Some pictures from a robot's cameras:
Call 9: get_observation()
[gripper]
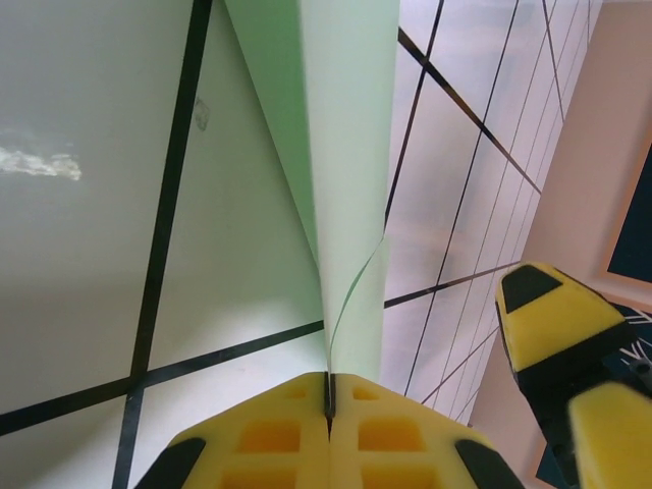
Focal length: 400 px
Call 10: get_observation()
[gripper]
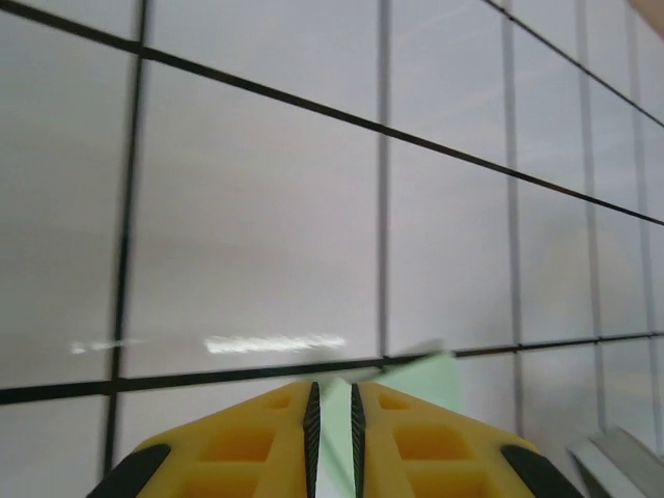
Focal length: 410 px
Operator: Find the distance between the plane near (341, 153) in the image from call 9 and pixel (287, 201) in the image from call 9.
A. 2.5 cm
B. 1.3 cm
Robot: A
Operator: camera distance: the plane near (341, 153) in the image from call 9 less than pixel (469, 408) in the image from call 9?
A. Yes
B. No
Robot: A
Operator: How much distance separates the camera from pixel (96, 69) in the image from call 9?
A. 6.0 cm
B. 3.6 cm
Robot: A
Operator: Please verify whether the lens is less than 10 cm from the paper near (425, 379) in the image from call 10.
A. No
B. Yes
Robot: A
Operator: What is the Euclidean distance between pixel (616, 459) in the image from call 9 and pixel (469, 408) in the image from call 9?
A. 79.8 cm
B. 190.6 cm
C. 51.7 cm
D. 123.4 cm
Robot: C
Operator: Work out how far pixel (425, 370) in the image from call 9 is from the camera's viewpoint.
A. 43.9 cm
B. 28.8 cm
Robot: B
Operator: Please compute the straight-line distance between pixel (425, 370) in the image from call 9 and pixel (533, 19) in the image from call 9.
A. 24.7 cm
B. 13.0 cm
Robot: A
